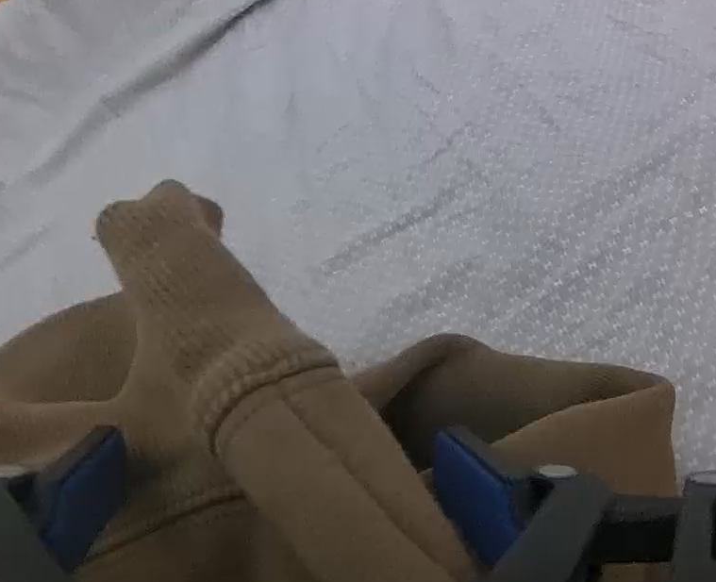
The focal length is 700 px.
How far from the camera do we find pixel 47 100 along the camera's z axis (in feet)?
1.999

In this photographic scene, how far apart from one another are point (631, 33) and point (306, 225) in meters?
0.217

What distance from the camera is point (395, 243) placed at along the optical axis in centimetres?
34.3

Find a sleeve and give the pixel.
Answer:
[256, 406]

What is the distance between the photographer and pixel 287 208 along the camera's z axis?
15.97 inches

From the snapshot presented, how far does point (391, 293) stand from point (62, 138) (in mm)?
413

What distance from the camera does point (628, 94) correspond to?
1.076 ft

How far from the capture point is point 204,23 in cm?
56.4

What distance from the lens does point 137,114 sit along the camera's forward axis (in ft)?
1.861

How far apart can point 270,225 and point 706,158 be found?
24.0 centimetres

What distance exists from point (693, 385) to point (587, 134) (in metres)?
0.148

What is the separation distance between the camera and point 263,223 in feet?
1.338

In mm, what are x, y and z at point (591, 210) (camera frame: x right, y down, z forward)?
(104, -35, 297)

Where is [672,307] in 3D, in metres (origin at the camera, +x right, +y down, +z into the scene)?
(0.121, 0.007, 0.250)

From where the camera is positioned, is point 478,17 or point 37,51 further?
point 37,51

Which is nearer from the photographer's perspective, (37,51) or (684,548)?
(684,548)

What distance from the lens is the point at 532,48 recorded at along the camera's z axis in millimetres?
391

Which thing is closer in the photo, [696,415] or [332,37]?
[696,415]
